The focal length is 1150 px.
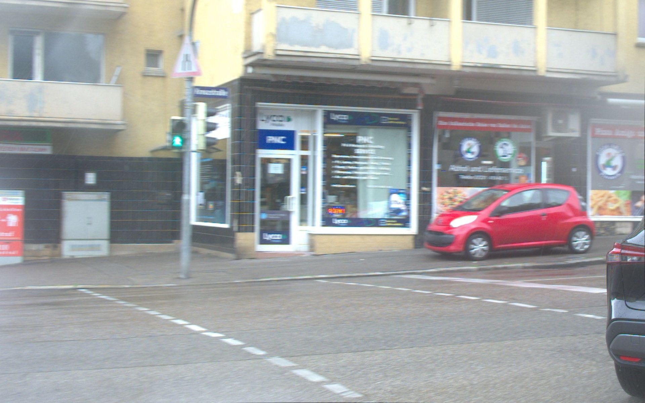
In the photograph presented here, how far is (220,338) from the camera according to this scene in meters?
11.5

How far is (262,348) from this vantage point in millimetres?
10472

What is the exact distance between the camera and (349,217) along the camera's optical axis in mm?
25079

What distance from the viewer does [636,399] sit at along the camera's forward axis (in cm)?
690

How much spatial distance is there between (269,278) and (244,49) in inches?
247

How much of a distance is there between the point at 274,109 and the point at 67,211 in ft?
23.0

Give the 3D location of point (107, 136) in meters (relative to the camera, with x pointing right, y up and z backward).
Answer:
(-5.39, 1.53, -29.13)

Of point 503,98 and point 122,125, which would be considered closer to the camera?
point 503,98

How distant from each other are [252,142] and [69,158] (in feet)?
22.0

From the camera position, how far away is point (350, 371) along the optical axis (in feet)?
30.0

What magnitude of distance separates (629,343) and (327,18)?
17.0 metres

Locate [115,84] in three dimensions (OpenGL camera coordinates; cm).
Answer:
(-520, 286, -2924)

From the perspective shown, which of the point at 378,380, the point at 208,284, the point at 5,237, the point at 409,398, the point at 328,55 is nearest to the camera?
the point at 409,398

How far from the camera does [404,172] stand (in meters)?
25.6

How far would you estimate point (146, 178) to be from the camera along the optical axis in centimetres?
2955

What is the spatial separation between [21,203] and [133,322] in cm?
1566

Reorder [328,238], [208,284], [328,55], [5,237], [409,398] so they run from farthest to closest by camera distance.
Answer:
1. [5,237]
2. [328,238]
3. [328,55]
4. [208,284]
5. [409,398]

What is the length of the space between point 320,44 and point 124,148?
8132mm

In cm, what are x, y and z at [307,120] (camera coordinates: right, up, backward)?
(-28, 168, -2517)

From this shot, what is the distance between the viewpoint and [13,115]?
27245 mm

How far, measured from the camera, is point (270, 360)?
989cm

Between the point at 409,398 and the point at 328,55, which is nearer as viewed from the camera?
the point at 409,398

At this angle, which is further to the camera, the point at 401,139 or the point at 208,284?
the point at 401,139
